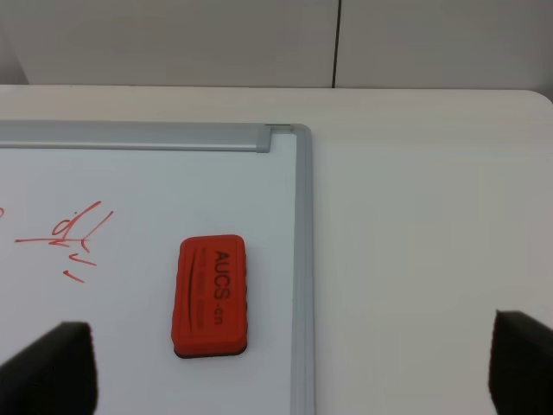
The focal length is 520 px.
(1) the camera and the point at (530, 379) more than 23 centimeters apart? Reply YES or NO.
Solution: NO.
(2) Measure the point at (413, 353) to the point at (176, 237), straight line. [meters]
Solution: Approx. 0.231 meters.
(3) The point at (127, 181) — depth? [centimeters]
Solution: Approx. 54.3 centimeters.
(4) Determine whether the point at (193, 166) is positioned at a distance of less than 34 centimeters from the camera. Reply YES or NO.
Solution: NO.
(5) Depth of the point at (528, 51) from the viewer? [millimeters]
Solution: Approx. 622 millimeters.
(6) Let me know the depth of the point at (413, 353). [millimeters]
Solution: Approx. 407 millimeters.
